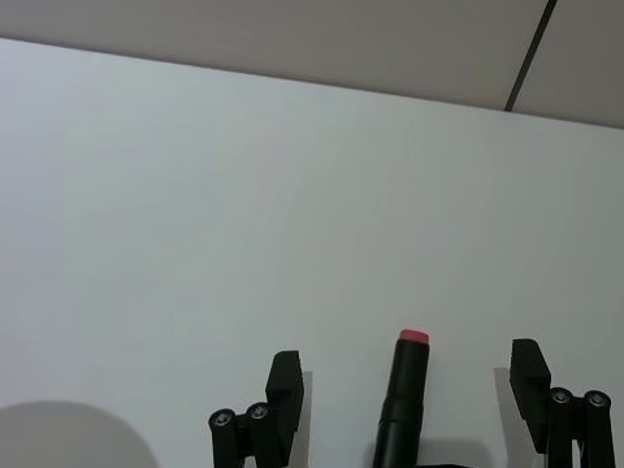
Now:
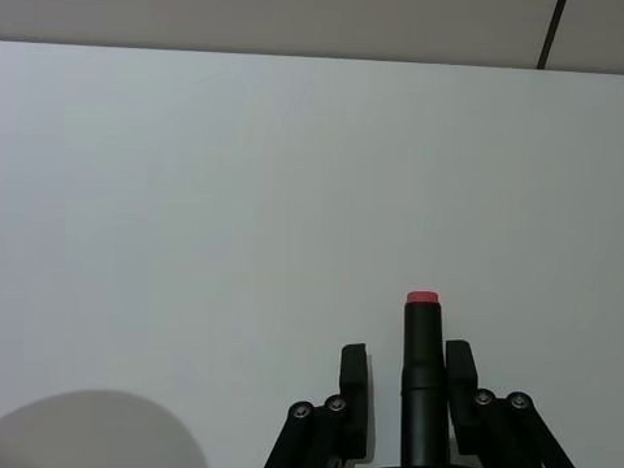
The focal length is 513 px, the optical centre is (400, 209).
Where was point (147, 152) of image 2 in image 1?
[127, 163]
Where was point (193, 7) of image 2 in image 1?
[183, 24]
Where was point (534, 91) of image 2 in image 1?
[502, 133]
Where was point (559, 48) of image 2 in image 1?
[528, 92]
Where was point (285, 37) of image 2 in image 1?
[270, 60]
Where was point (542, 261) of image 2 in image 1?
[494, 297]
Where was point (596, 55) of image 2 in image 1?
[561, 104]
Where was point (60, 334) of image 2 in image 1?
[29, 339]
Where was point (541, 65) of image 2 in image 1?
[509, 107]
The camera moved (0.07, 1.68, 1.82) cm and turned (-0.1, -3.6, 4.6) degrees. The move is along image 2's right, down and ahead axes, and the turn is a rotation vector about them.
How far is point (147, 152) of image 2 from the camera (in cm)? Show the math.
In image 1: (127, 163)
Lens distortion: small
Corrected for the turn = (127, 163) rotated by (0.1, 3.6, -4.6) degrees = (164, 184)
Disparity in y = 184 - 152 = 32 px
Pixels from centre = 184 - 209 = -25 px
Depth = (focal length * move down - pixels from centre * move ahead) / disparity = (513 * 1.68 - (-25) * 1.82) / 32 = (861.84 - (-45.5)) / 32 = 907.34 / 32 = 28.4 cm
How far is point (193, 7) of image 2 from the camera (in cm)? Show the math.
In image 1: (183, 24)
Lens distortion: small
Corrected for the turn = (183, 24) rotated by (0.1, 3.6, -4.6) degrees = (206, 44)
Disparity in y = 44 - 7 = 37 px
Pixels from centre = 44 - 209 = -165 px
Depth = (focal length * move down - pixels from centre * move ahead) / disparity = (513 * 1.68 - (-165) * 1.82) / 37 = (861.84 - (-300.3)) / 37 = 1162.14 / 37 = 31.4 cm
